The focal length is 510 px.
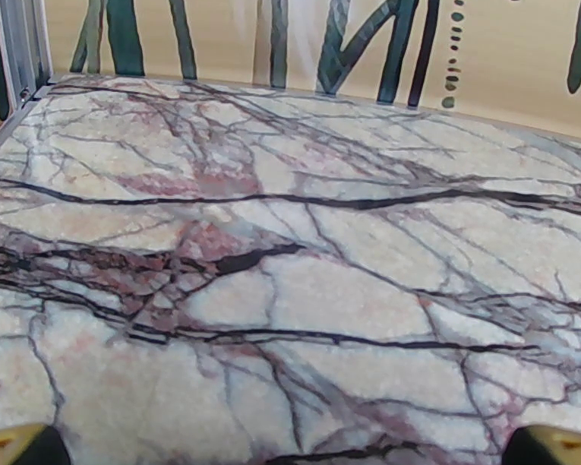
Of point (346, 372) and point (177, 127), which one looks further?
point (177, 127)

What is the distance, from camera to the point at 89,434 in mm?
188

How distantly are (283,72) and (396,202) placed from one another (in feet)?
0.60

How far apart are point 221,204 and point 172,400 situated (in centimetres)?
12.9

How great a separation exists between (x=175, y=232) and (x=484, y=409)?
187 millimetres

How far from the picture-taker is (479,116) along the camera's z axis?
0.44 meters

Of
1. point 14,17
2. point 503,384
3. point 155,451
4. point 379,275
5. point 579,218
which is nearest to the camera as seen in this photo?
point 155,451

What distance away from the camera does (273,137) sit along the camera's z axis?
0.36 meters

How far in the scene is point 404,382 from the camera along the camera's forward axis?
222mm

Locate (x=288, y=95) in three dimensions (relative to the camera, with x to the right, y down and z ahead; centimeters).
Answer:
(-0.1, -11.2, 40.7)

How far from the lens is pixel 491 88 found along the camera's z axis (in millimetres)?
423

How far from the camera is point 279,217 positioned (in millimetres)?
295

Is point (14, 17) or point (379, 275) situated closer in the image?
point (379, 275)

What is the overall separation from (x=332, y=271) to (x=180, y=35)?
27.2 centimetres

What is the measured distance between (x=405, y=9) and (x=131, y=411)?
358mm

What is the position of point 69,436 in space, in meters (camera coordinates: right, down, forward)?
(-0.093, 0.087, 0.186)

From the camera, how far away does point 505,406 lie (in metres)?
0.21

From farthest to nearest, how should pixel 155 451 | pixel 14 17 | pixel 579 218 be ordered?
pixel 14 17 > pixel 579 218 > pixel 155 451

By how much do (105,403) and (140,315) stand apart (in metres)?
0.05

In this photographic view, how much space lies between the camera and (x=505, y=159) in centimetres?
36.8

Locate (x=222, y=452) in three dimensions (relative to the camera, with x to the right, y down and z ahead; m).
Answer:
(-0.028, 0.089, 0.191)

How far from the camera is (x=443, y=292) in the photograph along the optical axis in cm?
26.4

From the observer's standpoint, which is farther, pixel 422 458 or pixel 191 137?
pixel 191 137
